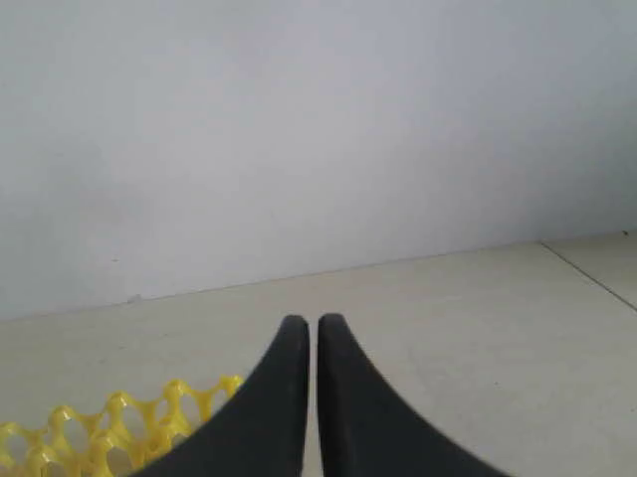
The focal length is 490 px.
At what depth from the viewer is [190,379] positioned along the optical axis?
499 millimetres

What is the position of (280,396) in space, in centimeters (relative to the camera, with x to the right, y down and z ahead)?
(-0.6, 2.9, 8.0)

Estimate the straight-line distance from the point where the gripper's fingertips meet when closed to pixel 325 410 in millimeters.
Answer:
26

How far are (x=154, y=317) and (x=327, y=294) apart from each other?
224mm

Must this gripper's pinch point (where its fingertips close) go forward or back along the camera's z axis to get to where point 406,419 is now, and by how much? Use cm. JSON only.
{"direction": "back", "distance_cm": 4.6}

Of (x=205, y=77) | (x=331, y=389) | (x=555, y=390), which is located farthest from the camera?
(x=205, y=77)

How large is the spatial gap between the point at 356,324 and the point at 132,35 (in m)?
0.425

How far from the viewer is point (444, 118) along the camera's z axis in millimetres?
648

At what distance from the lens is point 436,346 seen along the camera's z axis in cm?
51.1

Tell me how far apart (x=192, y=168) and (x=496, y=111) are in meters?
0.406

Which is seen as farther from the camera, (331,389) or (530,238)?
(530,238)

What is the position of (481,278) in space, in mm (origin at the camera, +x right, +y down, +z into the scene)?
(213, 79, 638)

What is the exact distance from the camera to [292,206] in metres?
0.671

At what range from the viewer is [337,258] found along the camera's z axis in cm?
70.7

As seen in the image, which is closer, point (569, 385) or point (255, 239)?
point (569, 385)

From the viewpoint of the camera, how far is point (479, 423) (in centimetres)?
40.4

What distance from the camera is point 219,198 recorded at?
656mm

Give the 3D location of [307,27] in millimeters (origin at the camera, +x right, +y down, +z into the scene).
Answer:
(-12, -228, 590)

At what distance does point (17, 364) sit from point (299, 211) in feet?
1.242

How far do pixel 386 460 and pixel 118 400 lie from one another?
0.410 meters

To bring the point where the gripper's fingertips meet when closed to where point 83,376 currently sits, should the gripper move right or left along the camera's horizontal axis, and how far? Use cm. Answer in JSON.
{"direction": "left", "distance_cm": 24.7}

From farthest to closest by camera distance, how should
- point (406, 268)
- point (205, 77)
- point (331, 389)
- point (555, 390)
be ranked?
point (406, 268), point (205, 77), point (555, 390), point (331, 389)

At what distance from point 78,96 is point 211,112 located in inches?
6.15

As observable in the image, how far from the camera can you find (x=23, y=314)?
0.681 m

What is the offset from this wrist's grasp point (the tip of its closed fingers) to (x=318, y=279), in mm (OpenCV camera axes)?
(4, 56, 567)

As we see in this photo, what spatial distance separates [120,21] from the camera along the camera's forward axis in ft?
1.865
